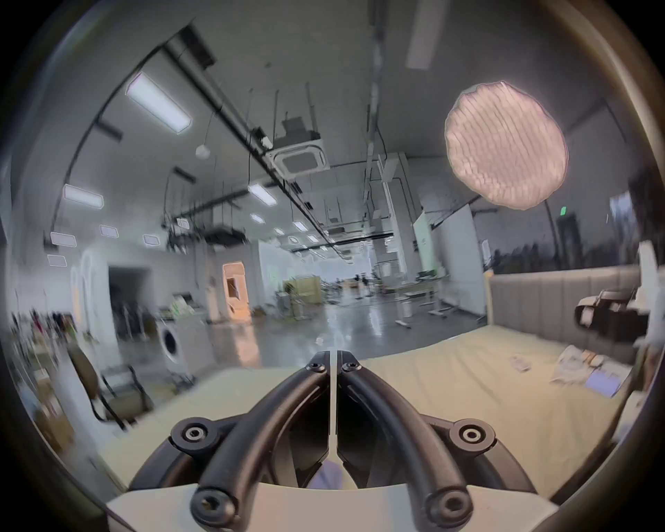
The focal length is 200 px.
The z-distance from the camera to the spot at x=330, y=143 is 5.378 metres.
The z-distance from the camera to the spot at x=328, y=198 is 8.338 metres.
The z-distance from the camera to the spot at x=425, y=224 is 4.080 metres.
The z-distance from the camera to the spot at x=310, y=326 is 4.647 metres.
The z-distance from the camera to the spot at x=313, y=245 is 7.949 metres.
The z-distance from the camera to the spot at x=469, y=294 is 2.983 metres.
